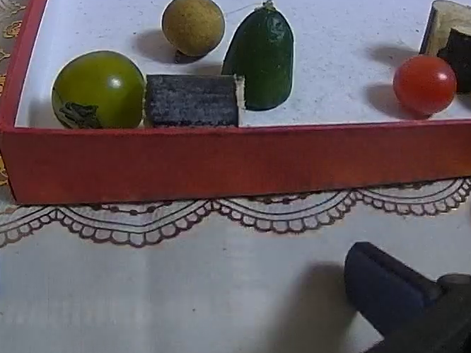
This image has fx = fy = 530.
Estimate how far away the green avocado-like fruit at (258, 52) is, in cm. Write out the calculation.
Real span ≈ 3.5 cm
Endpoints: (239, 25), (289, 96)
Span in the image = √((289 − 239)² + (96 − 25)²) = 87 px
Depth = focal length × real span / span in the image = 530 × 3.5 / 87 = 21.3 cm
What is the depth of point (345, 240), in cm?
15.9
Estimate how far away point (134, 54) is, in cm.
23.9
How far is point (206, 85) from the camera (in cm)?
16.3
